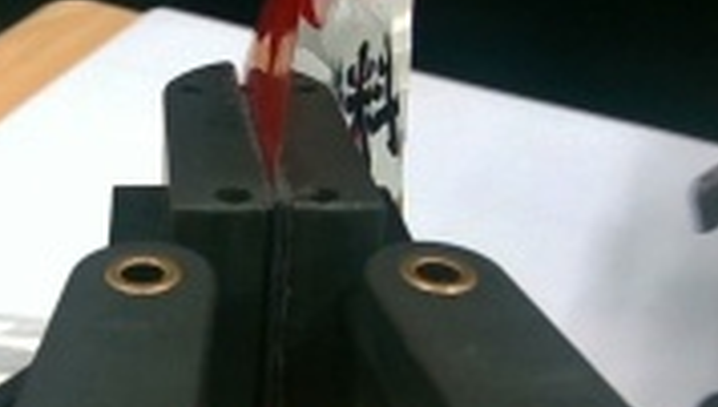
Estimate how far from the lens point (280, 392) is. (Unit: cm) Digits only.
9.4
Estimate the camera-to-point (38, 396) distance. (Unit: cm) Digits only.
6.0
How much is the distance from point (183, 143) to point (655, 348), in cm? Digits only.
35.5
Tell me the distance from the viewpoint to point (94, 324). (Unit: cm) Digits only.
6.9
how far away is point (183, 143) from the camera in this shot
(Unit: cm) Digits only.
9.8
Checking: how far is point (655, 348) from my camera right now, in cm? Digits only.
41.5
